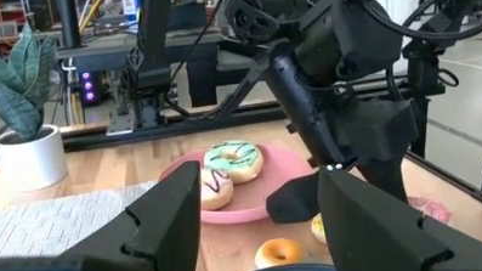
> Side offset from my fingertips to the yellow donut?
3.4 cm to the right
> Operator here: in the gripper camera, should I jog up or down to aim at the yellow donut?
down
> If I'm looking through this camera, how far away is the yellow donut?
36.3 cm
